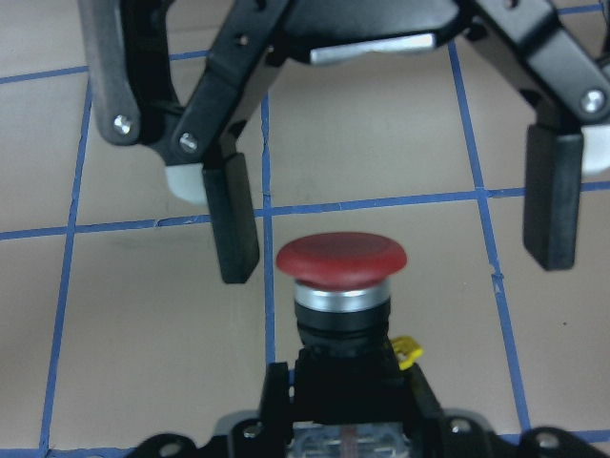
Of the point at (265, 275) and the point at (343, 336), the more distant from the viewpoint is the point at (265, 275).
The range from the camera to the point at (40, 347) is 48.1 cm.
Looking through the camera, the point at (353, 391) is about 12.6 cm away.
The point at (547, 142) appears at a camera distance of 11.4 cm.
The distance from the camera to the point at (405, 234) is 48.1 cm.
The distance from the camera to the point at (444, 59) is 54.8 cm.
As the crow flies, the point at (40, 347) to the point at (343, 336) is 48.1 cm.
